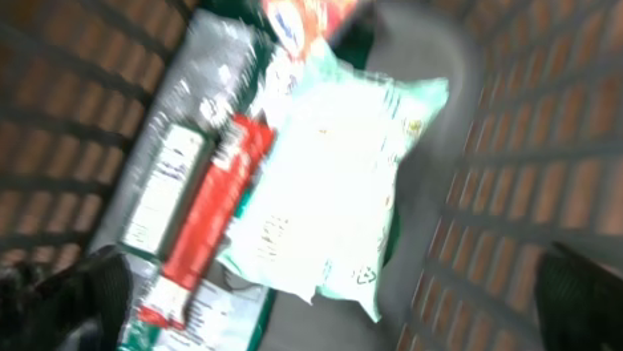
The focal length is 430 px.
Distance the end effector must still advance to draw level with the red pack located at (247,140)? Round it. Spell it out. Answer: eight inches
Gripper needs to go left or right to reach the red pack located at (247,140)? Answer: left
